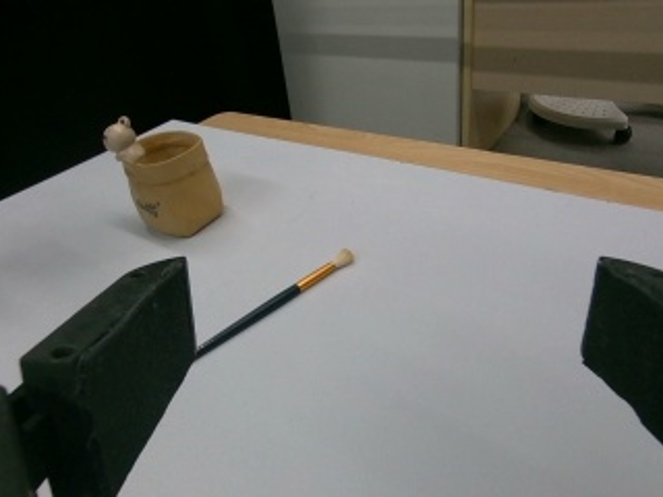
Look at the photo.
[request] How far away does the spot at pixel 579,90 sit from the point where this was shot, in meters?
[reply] About 1.275 meters.
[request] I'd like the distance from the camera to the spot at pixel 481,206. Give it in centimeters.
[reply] Close to 39.2 centimeters.
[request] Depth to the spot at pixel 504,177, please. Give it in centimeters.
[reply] Around 45.8 centimeters.
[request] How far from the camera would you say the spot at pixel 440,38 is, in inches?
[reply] About 54.6 inches.
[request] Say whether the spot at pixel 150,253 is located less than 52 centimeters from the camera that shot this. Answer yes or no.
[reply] Yes.
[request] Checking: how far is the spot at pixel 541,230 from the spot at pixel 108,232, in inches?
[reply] It comes to 15.6 inches.
